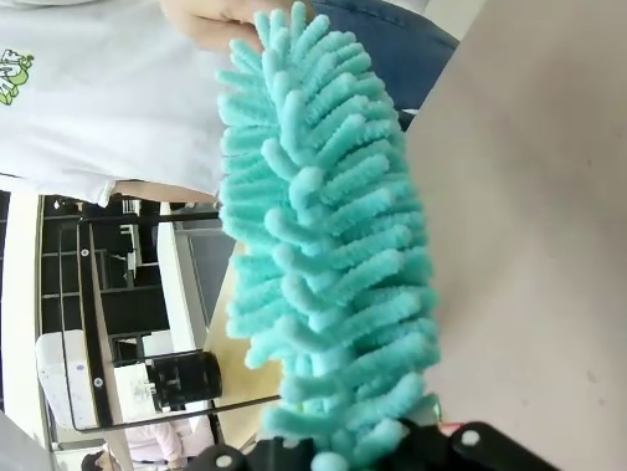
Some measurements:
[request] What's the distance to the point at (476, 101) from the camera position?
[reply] It's roughly 38.1 cm from the lens.
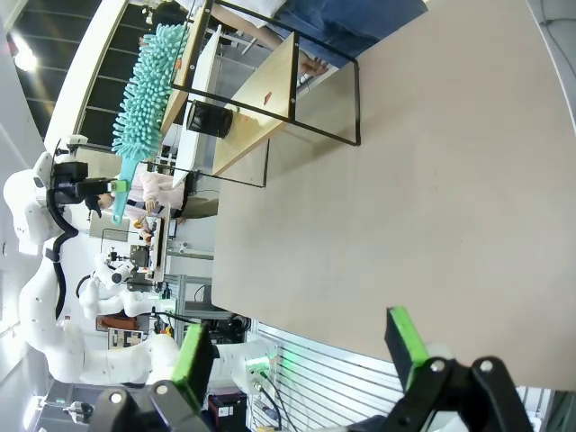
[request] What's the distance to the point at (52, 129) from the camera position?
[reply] It's roughly 450.0 cm from the lens.
